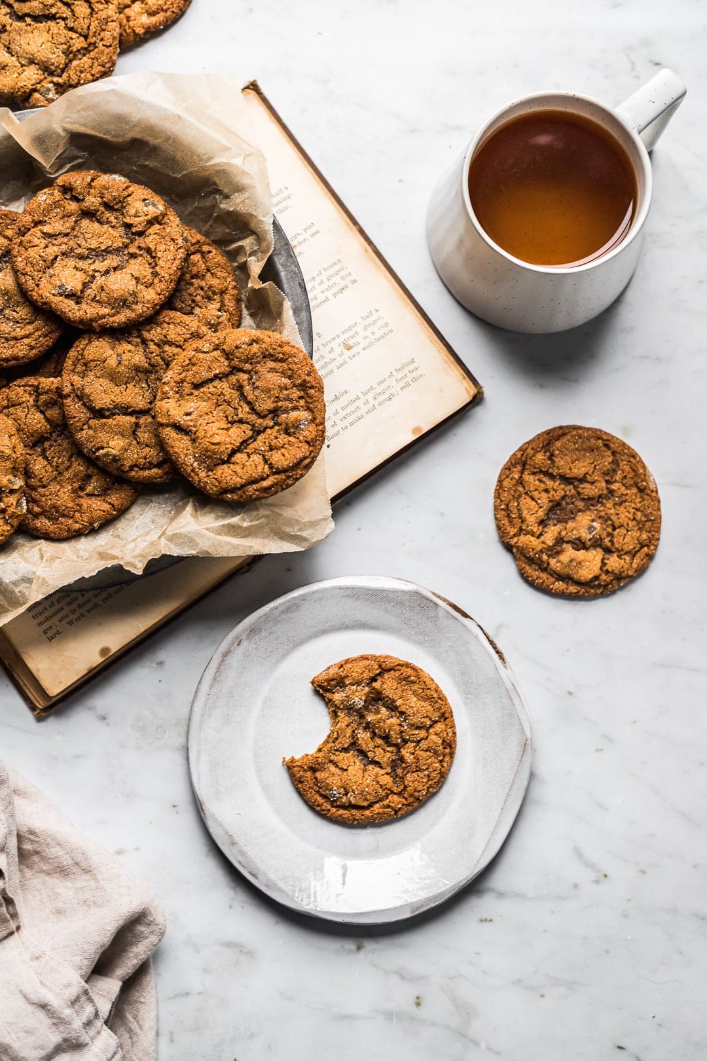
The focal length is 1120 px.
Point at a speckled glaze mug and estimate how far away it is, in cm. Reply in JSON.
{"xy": [525, 280], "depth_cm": 48.6}
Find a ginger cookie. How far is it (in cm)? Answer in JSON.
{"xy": [577, 511], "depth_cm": 52.8}
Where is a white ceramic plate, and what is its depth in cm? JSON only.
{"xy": [297, 720], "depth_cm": 52.1}
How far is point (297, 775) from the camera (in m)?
0.512
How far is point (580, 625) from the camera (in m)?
0.543
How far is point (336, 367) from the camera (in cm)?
52.7
